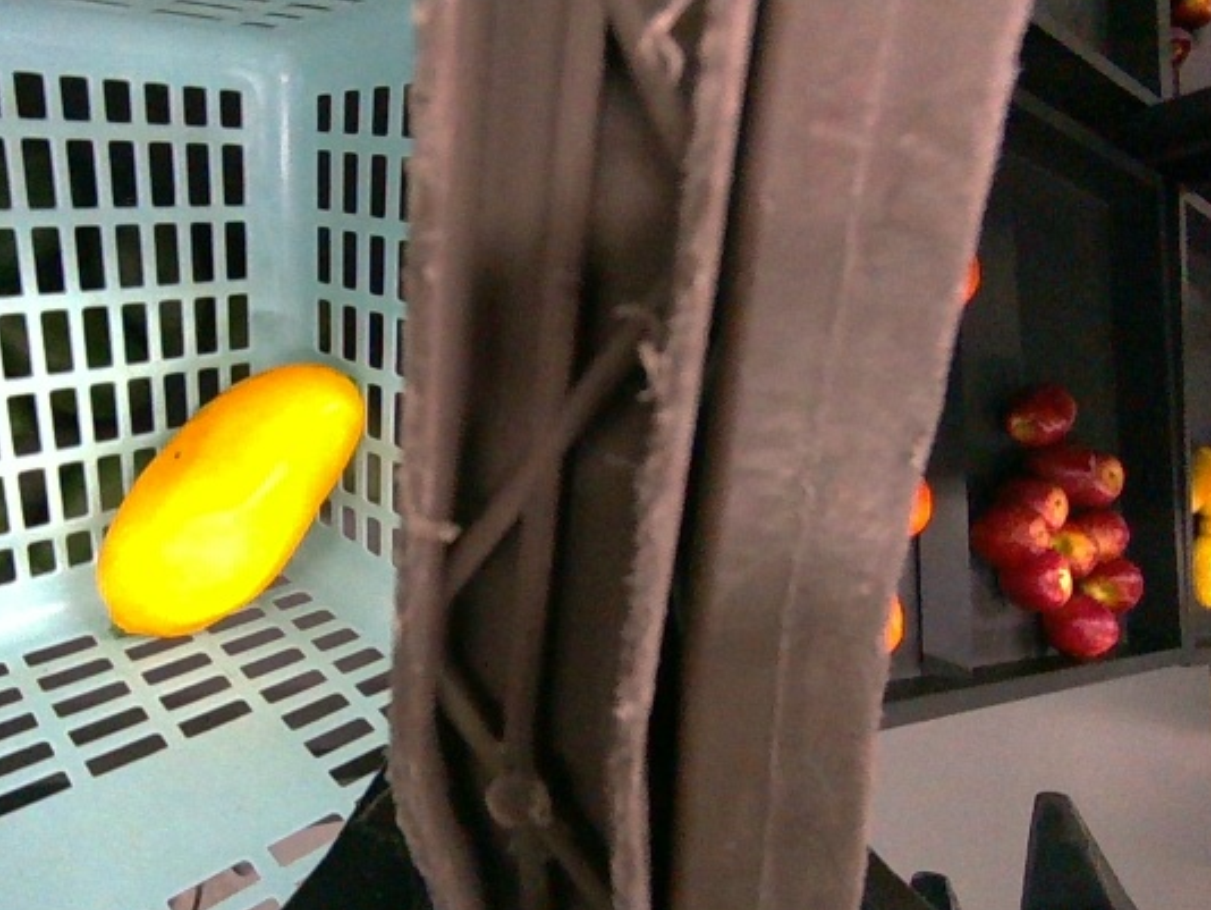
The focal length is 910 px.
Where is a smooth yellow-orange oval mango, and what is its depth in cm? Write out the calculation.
Position in the image: (232, 493)
Opposite edges: (136, 634), (316, 364)
Apparent size = √((316 − 136)² + (634 − 364)²) = 324 px
Physical size ≈ 10.8 cm
Distance = focal length × physical size / apparent size = 910 × 10.8 / 324 = 30.3 cm
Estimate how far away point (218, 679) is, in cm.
29.2
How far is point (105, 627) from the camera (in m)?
0.317
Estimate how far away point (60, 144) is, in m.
0.277
